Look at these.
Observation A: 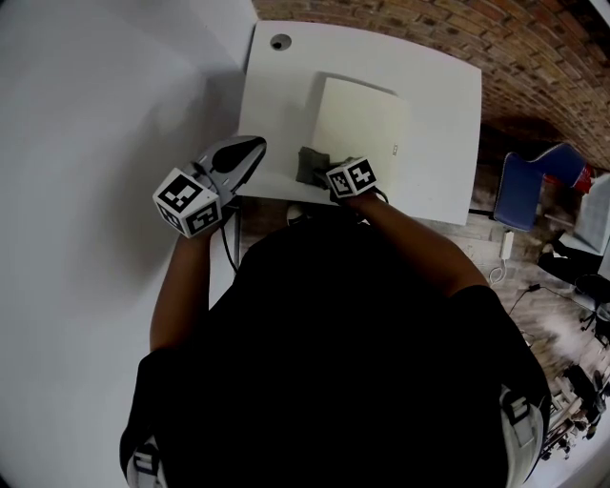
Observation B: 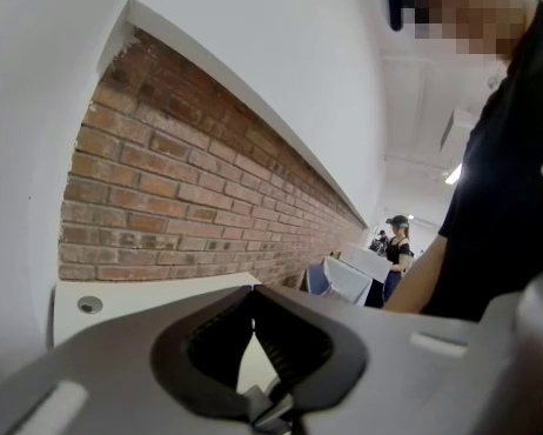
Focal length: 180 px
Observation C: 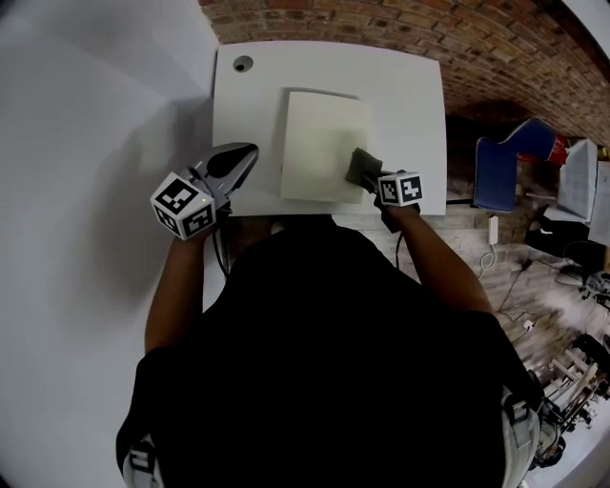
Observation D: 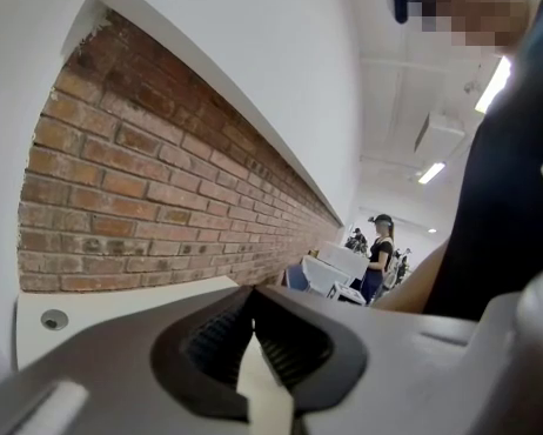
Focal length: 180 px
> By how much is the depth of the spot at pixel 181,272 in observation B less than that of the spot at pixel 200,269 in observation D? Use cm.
10.0 cm
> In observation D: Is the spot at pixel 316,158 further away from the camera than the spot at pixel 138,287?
yes
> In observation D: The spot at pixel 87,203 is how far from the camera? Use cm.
about 28.1 cm
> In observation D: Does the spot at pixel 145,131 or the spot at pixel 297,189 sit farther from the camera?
the spot at pixel 297,189
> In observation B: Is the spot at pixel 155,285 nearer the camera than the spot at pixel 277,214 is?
yes
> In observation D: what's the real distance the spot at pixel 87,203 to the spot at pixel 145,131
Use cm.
about 23.1 cm
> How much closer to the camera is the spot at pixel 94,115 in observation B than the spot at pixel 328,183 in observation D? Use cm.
126.3 cm
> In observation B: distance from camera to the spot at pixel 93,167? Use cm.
about 28.3 cm
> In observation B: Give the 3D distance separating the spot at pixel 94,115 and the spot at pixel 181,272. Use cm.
about 57.0 cm
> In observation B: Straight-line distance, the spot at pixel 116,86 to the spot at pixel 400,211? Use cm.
about 511.7 cm
